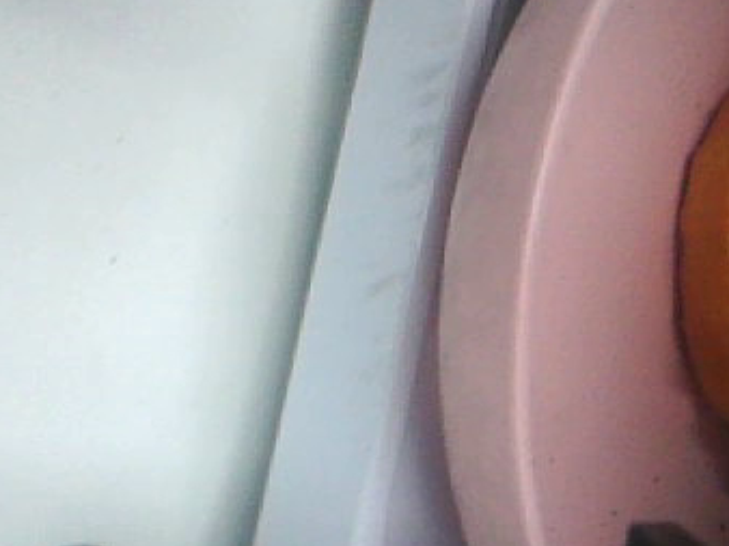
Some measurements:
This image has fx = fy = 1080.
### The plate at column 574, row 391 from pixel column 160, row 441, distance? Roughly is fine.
98 mm

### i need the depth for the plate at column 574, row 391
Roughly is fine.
252 mm

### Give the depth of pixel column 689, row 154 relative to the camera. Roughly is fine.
269 mm

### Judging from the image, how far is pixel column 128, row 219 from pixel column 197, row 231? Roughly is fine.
17 mm

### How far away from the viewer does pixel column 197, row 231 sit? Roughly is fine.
222 mm

